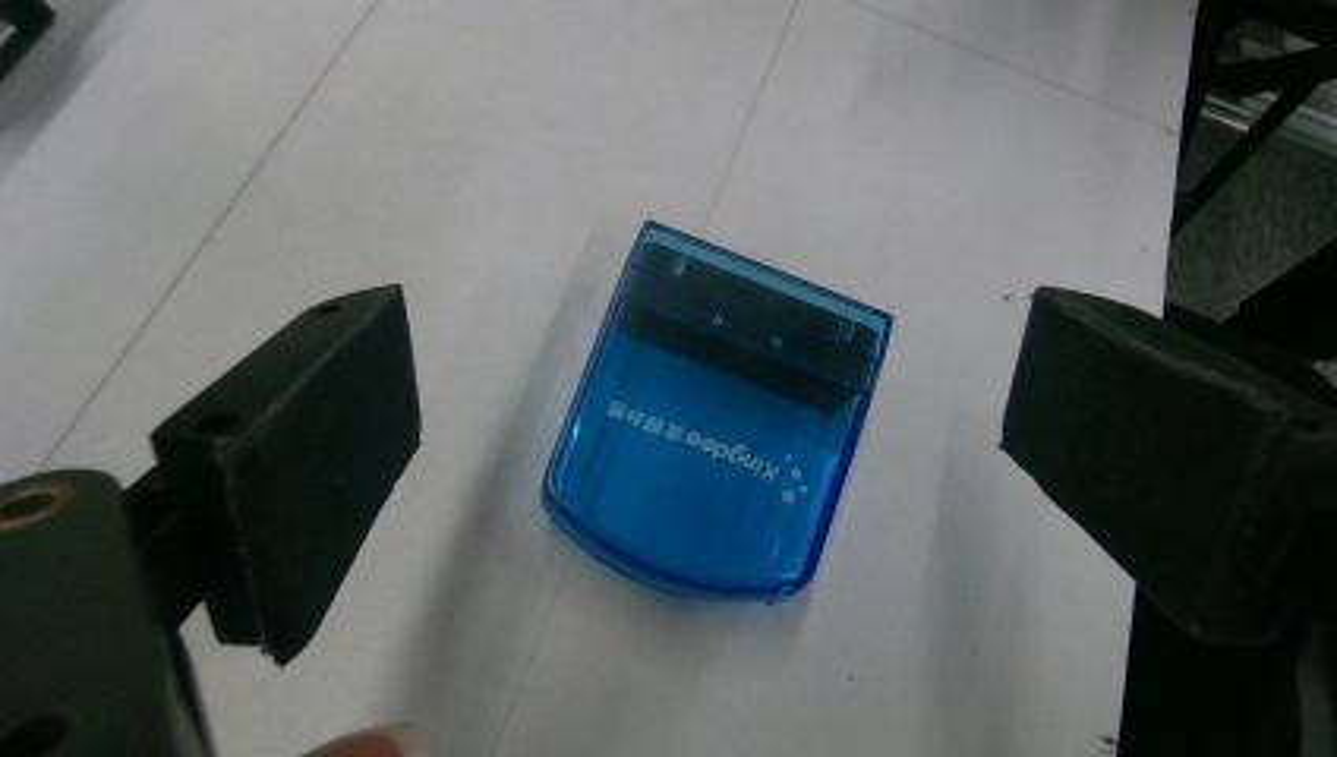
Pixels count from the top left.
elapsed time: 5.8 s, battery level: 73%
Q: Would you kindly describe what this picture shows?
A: A translucent blue plastic case with white printing lies upside down to the camera on a white surface, between two dark gripper jaws.
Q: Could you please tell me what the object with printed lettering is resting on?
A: A white surface
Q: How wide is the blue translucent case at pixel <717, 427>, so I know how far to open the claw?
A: Probably around 4.9 centimeters.
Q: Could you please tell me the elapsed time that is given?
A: 5.8 s
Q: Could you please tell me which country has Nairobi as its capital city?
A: Kenya
